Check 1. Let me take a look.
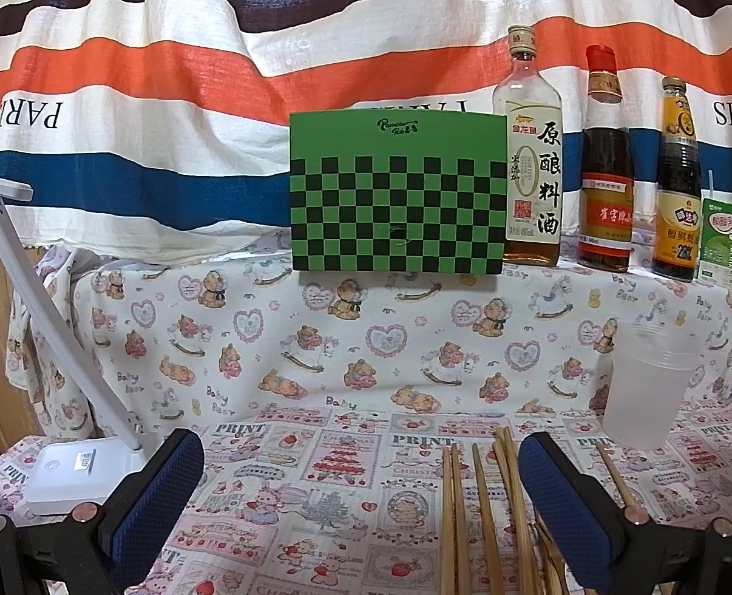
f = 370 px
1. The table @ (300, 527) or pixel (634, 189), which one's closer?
Between pixel (634, 189) and the table @ (300, 527), the one that comes first in depth is the table @ (300, 527).
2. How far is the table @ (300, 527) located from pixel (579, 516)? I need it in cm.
The estimated distance from pixel (579, 516) to the table @ (300, 527) is 19.6 centimetres.
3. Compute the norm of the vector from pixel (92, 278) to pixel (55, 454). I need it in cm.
The actual distance between pixel (92, 278) and pixel (55, 454) is close to 20.6 centimetres.
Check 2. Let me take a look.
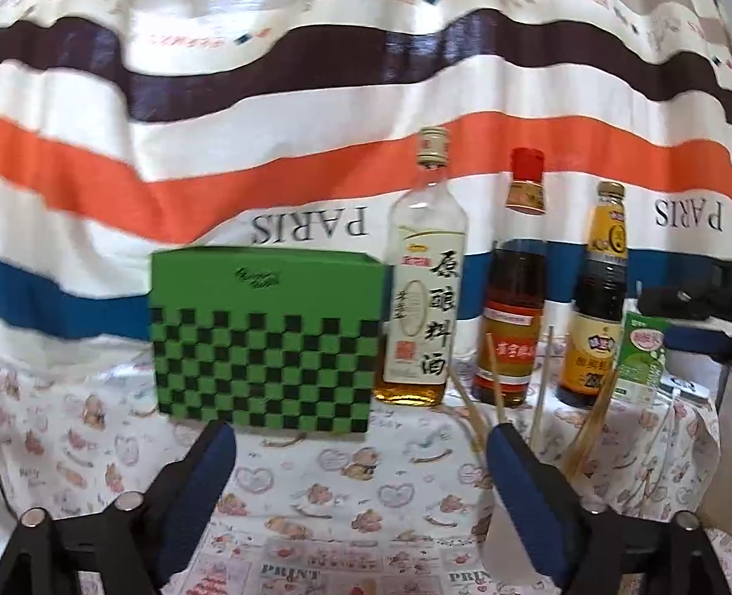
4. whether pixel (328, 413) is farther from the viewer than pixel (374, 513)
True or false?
false
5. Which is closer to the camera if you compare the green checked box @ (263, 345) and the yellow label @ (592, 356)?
In the depth comparison of the green checked box @ (263, 345) and the yellow label @ (592, 356), the closer one is the green checked box.
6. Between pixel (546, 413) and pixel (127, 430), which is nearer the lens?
Of pixel (127, 430) and pixel (546, 413), nearest the camera position is pixel (127, 430).
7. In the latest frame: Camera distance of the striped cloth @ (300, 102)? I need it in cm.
In camera coordinates, the striped cloth @ (300, 102) has a depth of 29.6 centimetres.
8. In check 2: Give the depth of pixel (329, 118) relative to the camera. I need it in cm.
The scene depth at pixel (329, 118) is 32.3 centimetres.
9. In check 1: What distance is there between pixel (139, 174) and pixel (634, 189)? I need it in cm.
The segment joining pixel (139, 174) and pixel (634, 189) has a length of 55.0 centimetres.
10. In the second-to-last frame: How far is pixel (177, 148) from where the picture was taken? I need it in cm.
Pixel (177, 148) appears at a camera distance of 31.5 centimetres.
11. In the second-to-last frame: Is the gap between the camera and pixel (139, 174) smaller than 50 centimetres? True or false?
true
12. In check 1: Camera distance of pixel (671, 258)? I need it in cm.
From where the picture was taken, pixel (671, 258) is about 31.9 centimetres away.
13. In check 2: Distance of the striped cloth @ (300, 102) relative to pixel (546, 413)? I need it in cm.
The 3D distance between pixel (546, 413) and the striped cloth @ (300, 102) comes to 37.9 centimetres.
